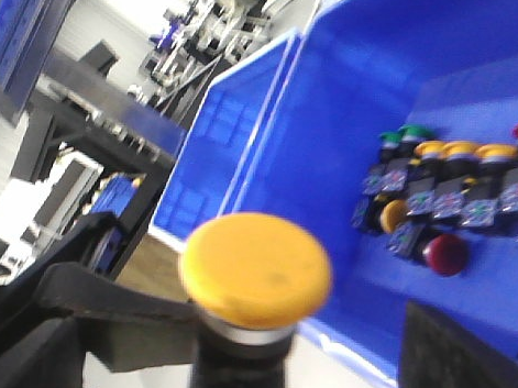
(1) Work out how far the gripper fingertips are from the yellow button seen at (252, 268).
Solution: about 0.8 inches
